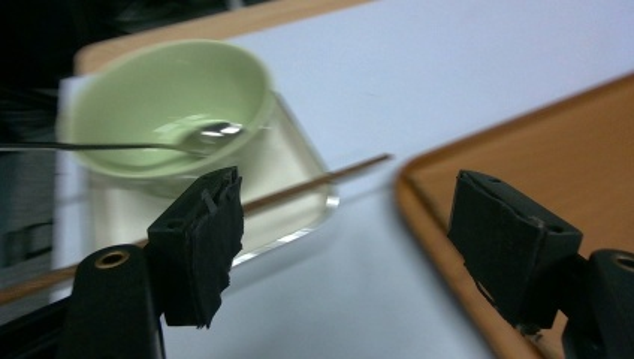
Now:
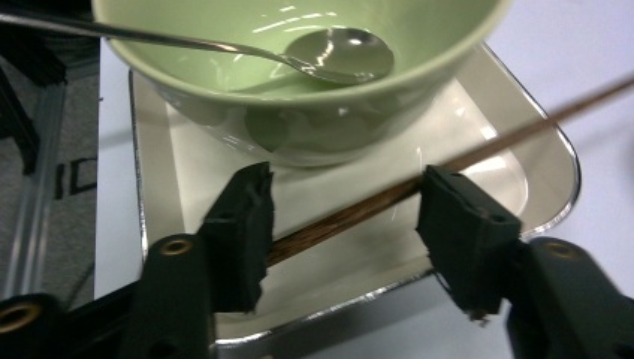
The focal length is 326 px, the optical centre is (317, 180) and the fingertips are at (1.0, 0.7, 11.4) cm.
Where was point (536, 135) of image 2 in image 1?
[322, 185]
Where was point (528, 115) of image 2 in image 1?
[318, 169]
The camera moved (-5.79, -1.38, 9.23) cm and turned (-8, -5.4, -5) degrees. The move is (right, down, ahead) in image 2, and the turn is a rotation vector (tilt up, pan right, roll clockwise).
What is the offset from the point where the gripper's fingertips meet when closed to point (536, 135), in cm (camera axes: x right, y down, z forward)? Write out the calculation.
Match in image 1: (322, 185)
Lens distortion: small
With the camera's turn undone = (322, 185) rotated by (8, 5.4, 5) degrees = (355, 141)
Parallax in x = 355 - 536 = -181 px
Pixels from centre = 355 - 317 = 38 px
Depth = (focal length · move right - pixels from centre · move ahead) / parallax = (326 · (-5.79) - 38 · 9.23) / (-181) = (-1887.54 - 350.74) / (-181) = -2238.28 / (-181) = 12.4 cm
Right of the camera = (x - centre x) · depth / focal length = (536 - 317) · 12.4 / 326 = 8.3 cm
Down from the camera = (y - centre y) · depth / focal length = (135 - 180) · 12.4 / 326 = -1.7 cm
From the fingertips = (right, down, depth) - fingertips = (8.3, -1.7, 12.4) - (1.0, 0.7, 11.4) = (7.3, -2.4, 1.0) cm
Is that point where the fingertips would close? no
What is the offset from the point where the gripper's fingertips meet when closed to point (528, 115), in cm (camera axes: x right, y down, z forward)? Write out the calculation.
Match in image 1: (318, 169)
Lens distortion: small
With the camera's turn undone = (318, 169) rotated by (8, 5.4, 5) degrees = (352, 124)
Parallax in x = 352 - 528 = -176 px
Pixels from centre = 352 - 317 = 35 px
Depth = (focal length · move right - pixels from centre · move ahead) / parallax = (326 · (-5.79) - 35 · 9.23) / (-176) = (-1887.54 - 323.05) / (-176) = -2210.59 / (-176) = 12.6 cm
Right of the camera = (x - centre x) · depth / focal length = (528 - 317) · 12.6 / 326 = 8.2 cm
Down from the camera = (y - centre y) · depth / focal length = (115 - 180) · 12.6 / 326 = -2.5 cm
From the fingertips = (right, down, depth) - fingertips = (8.2, -2.5, 12.6) - (1.0, 0.7, 11.4) = (7.2, -3.2, 1.2) cm
Is that point where the fingertips would close? no
